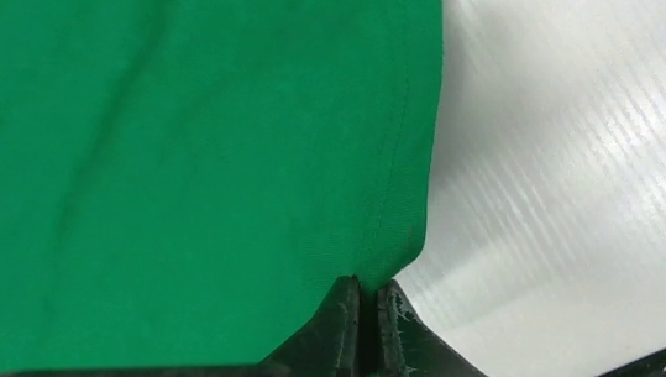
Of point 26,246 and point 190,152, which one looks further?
point 26,246

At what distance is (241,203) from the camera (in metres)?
0.21

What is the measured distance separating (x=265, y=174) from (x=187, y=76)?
0.04 m

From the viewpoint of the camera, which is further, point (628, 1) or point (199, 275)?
point (199, 275)

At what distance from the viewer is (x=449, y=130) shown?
0.600ft

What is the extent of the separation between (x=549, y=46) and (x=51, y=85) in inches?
7.33

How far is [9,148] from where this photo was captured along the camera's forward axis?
9.23 inches

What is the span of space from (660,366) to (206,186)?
0.18 metres

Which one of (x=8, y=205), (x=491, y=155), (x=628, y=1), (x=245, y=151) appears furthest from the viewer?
(x=8, y=205)

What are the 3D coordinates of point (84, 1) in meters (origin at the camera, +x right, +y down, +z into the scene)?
(-0.090, -0.068, 0.203)

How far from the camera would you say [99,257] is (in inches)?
9.38

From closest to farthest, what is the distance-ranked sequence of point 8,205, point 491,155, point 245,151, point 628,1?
point 628,1 → point 491,155 → point 245,151 → point 8,205

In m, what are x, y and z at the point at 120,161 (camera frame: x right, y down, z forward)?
(-0.084, -0.011, 0.220)

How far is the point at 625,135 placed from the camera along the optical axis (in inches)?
6.54

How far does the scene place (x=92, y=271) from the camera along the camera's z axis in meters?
0.24

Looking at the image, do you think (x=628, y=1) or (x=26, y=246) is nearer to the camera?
(x=628, y=1)

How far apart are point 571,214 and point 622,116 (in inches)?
1.43

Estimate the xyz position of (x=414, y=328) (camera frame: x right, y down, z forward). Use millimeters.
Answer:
(16, 27, 101)

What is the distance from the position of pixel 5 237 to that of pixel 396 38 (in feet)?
0.64

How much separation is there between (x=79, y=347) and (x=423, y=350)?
215mm

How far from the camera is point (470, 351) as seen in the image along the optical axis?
0.673 feet

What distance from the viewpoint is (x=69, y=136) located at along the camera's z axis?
0.22 metres

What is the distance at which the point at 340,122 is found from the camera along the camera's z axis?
0.19 metres
